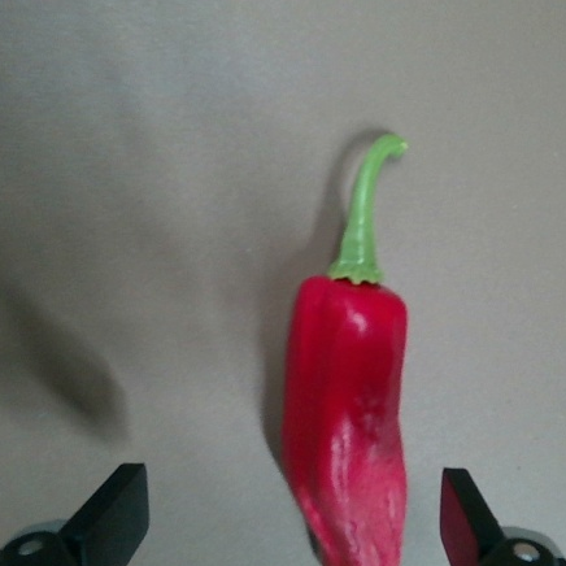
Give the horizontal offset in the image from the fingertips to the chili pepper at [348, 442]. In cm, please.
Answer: 1.7 cm right.
